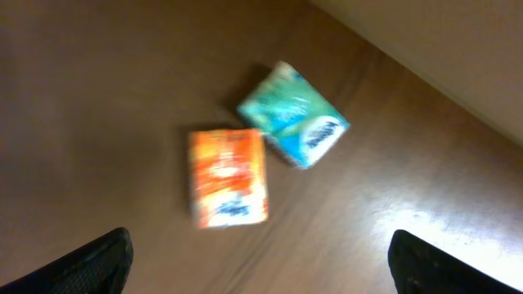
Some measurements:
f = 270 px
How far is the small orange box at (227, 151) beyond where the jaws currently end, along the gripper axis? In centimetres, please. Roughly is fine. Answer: 11 centimetres more.
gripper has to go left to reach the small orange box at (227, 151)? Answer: Yes.
